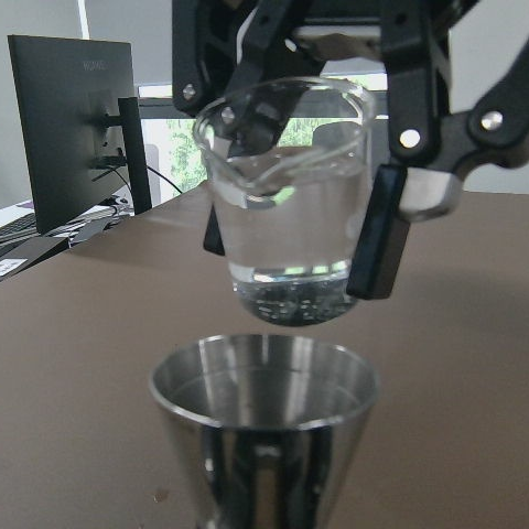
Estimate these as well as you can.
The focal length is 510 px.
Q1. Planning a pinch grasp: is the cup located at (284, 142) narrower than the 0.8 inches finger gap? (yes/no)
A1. no

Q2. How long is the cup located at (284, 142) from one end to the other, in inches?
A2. approx. 3.0 inches

